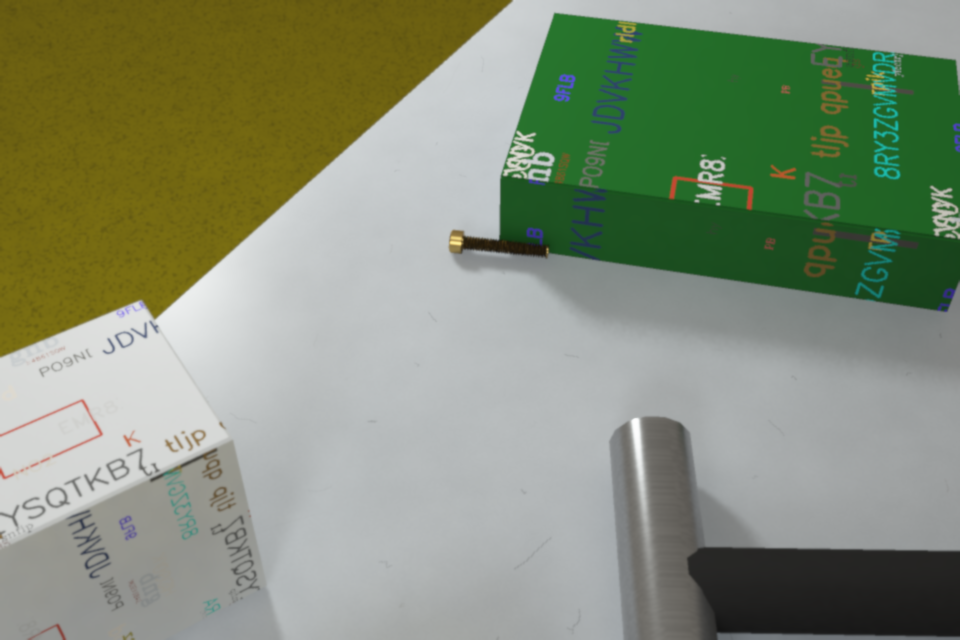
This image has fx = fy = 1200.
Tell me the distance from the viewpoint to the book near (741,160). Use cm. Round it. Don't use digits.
forty-six centimetres
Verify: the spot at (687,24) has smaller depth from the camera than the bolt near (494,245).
no
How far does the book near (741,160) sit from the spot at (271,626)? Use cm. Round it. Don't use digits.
twenty-five centimetres
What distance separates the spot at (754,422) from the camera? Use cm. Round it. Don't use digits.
forty-two centimetres
